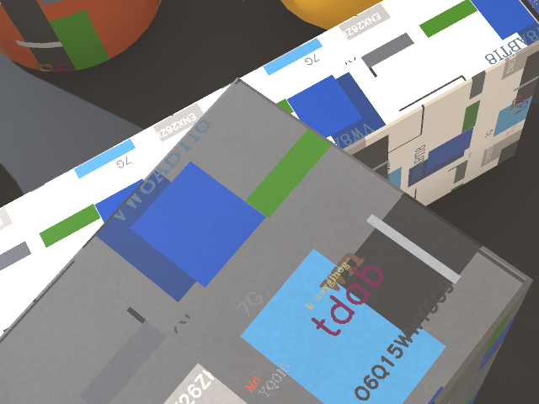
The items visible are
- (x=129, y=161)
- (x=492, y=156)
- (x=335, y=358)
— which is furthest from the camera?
(x=492, y=156)

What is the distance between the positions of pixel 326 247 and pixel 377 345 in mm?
17

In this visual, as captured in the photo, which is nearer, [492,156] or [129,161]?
[129,161]

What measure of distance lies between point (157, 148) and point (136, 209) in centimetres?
13.6

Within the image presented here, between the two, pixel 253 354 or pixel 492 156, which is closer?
pixel 253 354

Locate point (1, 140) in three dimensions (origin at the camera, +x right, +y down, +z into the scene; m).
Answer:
(-0.111, -0.026, 0.395)

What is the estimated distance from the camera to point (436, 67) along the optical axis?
0.949ft

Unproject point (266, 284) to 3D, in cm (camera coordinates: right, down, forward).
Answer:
(0.0, 1.3, 14.7)

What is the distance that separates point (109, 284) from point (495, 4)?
0.189 meters

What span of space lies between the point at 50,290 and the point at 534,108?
0.269 meters

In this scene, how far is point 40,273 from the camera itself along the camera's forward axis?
0.277 meters

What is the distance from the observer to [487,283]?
5.66 inches

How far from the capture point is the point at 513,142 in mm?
355

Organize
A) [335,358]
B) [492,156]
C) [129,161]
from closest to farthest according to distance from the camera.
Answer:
[335,358] < [129,161] < [492,156]

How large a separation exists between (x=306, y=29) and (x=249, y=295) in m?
0.269

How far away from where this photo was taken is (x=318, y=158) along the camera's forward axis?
0.155 metres

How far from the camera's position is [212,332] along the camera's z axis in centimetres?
14.5

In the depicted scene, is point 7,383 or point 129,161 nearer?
point 7,383

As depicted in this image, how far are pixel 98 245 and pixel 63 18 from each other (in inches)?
9.07

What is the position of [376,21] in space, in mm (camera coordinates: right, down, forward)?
(33, -57, 298)

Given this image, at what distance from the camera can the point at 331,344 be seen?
0.143m

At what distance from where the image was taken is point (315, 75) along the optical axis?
29.3 centimetres

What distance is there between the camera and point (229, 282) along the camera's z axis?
0.486ft
